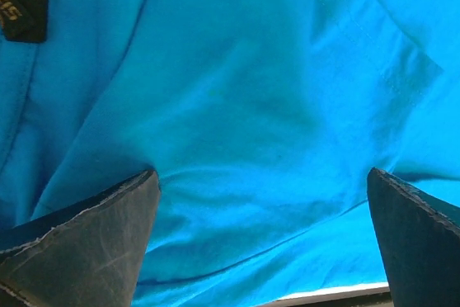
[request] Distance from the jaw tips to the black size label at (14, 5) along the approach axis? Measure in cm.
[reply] approximately 0.6 cm
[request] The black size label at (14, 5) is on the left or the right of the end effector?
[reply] left
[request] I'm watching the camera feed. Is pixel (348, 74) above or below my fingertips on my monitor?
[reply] above
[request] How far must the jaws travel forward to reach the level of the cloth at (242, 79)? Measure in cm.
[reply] approximately 3.0 cm
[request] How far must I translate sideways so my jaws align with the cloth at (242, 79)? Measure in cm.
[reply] left by 0.8 cm
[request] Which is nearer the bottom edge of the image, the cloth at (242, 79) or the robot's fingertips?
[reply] the robot's fingertips
